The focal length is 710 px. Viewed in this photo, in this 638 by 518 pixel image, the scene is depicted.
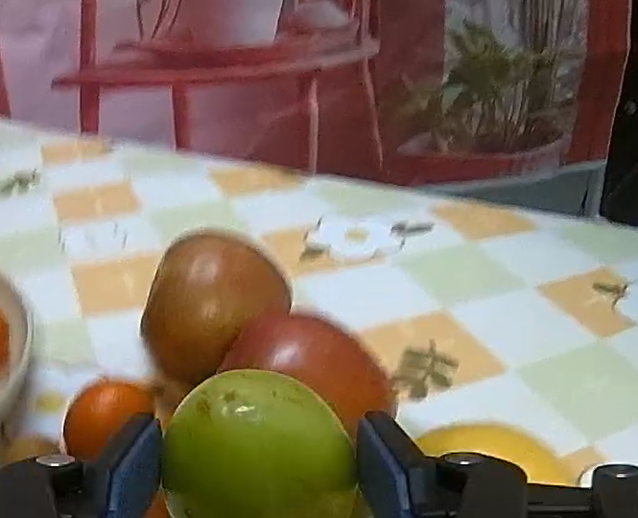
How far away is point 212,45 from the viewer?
3.020ft

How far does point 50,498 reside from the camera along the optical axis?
3.28 inches

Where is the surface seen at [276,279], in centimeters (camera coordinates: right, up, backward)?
(-1.7, -0.8, -29.0)

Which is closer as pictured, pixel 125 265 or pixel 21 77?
pixel 125 265

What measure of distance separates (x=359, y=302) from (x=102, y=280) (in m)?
0.137

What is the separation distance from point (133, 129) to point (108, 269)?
1.963 ft

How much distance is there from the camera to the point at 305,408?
137mm

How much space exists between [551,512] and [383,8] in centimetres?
98.4

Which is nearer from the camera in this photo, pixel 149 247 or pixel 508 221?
pixel 149 247

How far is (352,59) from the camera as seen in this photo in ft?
3.304

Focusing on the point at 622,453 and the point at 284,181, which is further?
the point at 284,181

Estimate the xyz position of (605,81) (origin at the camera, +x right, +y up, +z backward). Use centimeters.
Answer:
(51.9, 31.5, -118.9)

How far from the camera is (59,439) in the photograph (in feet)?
0.862

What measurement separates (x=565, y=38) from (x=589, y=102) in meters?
0.137

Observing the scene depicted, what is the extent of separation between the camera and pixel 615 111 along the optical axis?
4.094 ft

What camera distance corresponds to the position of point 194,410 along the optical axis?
5.34 inches

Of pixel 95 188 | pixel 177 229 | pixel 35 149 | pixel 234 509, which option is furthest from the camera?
pixel 35 149

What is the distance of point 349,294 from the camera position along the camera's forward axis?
362mm

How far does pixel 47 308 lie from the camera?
1.133 ft

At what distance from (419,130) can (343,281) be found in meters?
0.776

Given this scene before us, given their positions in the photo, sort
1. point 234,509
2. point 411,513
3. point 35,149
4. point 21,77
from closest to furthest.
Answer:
point 411,513 → point 234,509 → point 35,149 → point 21,77

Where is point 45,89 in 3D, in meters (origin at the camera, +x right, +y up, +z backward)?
(-0.350, 0.220, -0.860)

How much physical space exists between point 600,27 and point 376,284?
982mm
